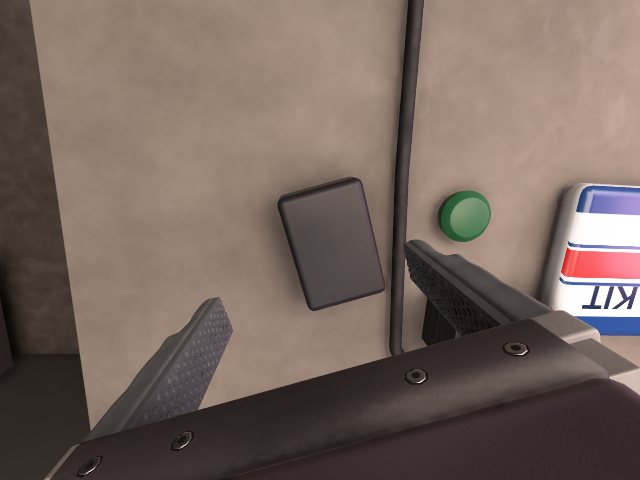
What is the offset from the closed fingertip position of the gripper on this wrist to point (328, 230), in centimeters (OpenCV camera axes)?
(1.1, -3.8, 13.3)

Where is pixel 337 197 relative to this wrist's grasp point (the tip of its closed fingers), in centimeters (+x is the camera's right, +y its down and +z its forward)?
(2.0, -7.1, 12.6)

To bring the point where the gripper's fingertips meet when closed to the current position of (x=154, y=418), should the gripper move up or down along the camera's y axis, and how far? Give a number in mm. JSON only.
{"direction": "down", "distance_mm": 30}

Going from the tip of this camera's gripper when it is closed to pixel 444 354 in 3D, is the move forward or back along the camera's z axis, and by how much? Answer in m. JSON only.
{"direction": "back", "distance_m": 0.117}

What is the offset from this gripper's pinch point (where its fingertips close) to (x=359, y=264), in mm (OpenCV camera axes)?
(44, -2, 144)

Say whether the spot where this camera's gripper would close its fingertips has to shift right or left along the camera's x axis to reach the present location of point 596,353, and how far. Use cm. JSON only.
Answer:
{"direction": "right", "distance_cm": 6.4}

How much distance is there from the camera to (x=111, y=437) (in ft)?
0.237

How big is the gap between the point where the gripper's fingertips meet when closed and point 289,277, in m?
0.193

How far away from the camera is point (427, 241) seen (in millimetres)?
376

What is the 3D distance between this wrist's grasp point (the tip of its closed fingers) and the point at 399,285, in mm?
209

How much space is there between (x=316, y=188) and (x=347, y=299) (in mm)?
124

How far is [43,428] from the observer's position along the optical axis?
824 mm

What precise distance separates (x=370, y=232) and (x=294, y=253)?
0.082 m

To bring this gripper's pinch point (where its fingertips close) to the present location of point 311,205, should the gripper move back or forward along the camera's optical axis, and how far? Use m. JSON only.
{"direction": "forward", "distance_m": 0.126}

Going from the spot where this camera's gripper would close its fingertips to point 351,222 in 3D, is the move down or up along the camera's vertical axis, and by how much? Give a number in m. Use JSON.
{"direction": "up", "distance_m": 0.046}

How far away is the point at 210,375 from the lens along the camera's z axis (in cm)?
14.5

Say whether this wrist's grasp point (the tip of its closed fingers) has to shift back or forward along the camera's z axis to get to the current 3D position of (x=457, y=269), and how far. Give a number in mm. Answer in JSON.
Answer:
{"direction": "back", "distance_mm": 58}

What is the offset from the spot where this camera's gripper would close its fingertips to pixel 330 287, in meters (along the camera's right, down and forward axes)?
(0.014, 0.022, 0.148)

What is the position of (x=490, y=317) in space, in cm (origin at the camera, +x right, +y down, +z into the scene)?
(5.1, 2.3, 9.3)

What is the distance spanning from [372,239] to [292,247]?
8.4 centimetres
